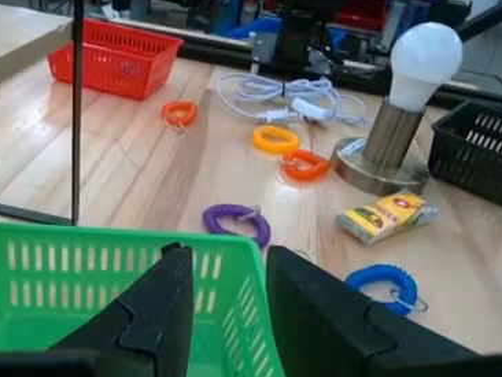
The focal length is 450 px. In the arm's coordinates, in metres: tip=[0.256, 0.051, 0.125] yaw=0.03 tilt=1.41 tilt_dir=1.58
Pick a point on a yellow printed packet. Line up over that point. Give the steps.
Yellow printed packet: pixel (399, 213)
Where the gripper would land: below the image
Gap right in the image ≈ 0.177 m
Gap up in the image ≈ 0.232 m
Image right, in the arm's axes = (cos(yaw), sin(yaw)) = (cos(0.03), sin(0.03)) = (1.000, 0.030)
Image up, in the arm's axes = (-sin(yaw), cos(yaw)) = (-0.030, 1.000)
Move = gap right × image right + gap up × image up = 0.177 × (1.000, 0.030) + 0.232 × (-0.030, 1.000) = (0.170, 0.237) m
New position = tip + move = (0.256, 0.051) + (0.170, 0.237) = (0.426, 0.288) m
Distance to move = √(0.170² + 0.237²) = 0.292 m
Lined up already (within 0.02 m)? 0.292 ≥ 0.02, so no
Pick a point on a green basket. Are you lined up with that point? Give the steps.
Green basket: pixel (33, 276)
Where the gripper would land: below the image
Gap right in the image ≈ -0.090 m
Gap up in the image ≈ 0.107 m
Image right, in the arm's axes = (cos(yaw), sin(yaw)) = (cos(0.03), sin(0.03)) = (1.000, 0.030)
Image up, in the arm's axes = (-sin(yaw), cos(yaw)) = (-0.030, 1.000)
Move = gap right × image right + gap up × image up = -0.090 × (1.000, 0.030) + 0.107 × (-0.030, 1.000) = (-0.093, 0.104) m
New position = tip + move = (0.256, 0.051) + (-0.093, 0.104) = (0.163, 0.155) m
Distance to move = √((-0.093)² + 0.104²) = 0.140 m
Lined up (within 0.02 m)? 0.140 ≥ 0.02, so no
